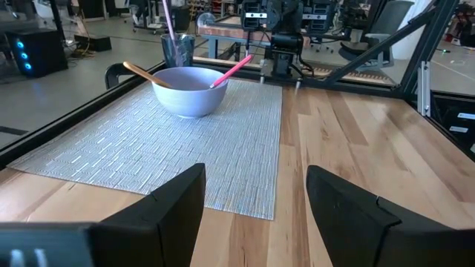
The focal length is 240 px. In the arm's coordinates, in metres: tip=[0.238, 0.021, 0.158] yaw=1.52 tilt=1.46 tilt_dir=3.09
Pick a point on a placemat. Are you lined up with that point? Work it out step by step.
Placemat: at (149, 149)
Going straight down, the gripper lands: below the image
Offset right in the image ≈ -0.147 m
Offset up in the image ≈ 0.250 m
Image right, in the arm's axes = (cos(yaw), sin(yaw)) = (cos(1.52), sin(1.52)) = (0.051, 0.999)
Image up, in the arm's axes = (-sin(yaw), cos(yaw)) = (-0.999, 0.051)
Move = offset right × image right + offset up × image up = -0.147 × (0.051, 0.999) + 0.250 × (-0.999, 0.051) = (-0.257, -0.134) m
New position = tip + move = (0.238, 0.021) + (-0.257, -0.134) = (-0.019, -0.113) m
Length of the move = √((-0.257)² + (-0.134)²) = 0.290 m
Lined up (within 0.02 m)? 0.290 ≥ 0.02, so no
